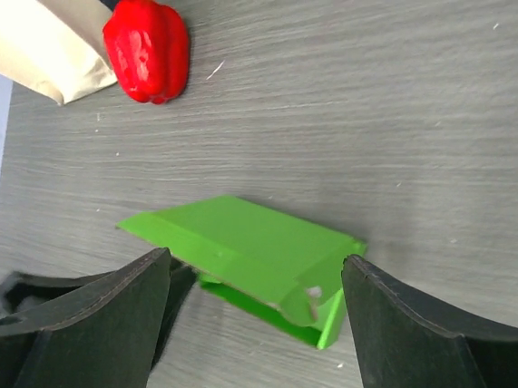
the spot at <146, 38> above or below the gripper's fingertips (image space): above
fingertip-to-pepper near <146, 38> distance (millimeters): 271
